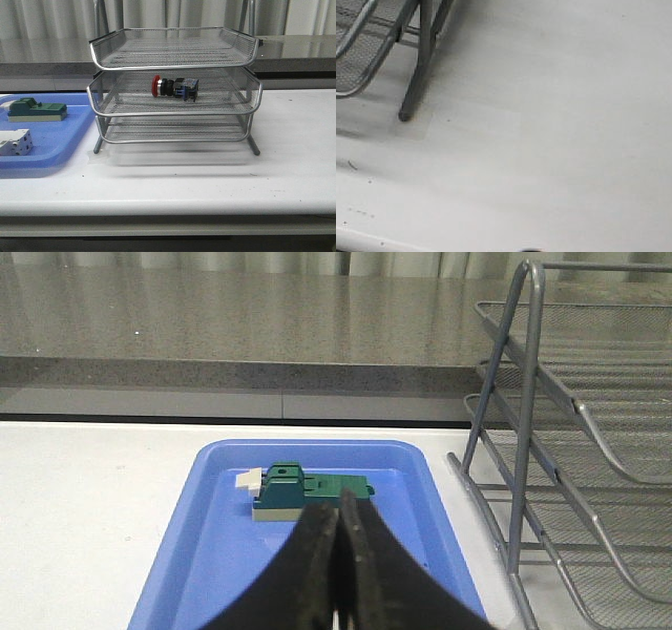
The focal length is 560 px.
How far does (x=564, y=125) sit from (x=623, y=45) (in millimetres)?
127

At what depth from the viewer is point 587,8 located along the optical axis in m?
0.586

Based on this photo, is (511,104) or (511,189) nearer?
(511,189)

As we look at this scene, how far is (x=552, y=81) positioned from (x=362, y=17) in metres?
0.209

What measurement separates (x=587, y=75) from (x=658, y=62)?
7.5 centimetres

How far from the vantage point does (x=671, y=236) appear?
0.427m

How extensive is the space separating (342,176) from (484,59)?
0.572ft

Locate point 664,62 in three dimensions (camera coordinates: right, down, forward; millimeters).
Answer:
(157, -61, 548)

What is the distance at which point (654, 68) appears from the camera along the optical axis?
0.541 metres

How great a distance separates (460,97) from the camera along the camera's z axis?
0.492m

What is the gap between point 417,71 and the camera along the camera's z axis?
19.22 inches

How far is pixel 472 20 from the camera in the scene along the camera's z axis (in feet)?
1.823

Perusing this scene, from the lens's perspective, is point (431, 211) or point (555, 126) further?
point (555, 126)

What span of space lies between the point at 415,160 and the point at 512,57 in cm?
14.8

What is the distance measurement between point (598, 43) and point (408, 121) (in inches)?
8.24

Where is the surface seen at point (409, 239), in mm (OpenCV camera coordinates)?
(-68, 82, 401)

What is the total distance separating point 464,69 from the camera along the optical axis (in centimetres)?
51.3

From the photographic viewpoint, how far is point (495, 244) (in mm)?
407

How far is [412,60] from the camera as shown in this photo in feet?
1.682

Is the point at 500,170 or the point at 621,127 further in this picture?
the point at 621,127

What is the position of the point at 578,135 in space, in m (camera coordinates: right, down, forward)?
(0.064, 0.008, 0.480)
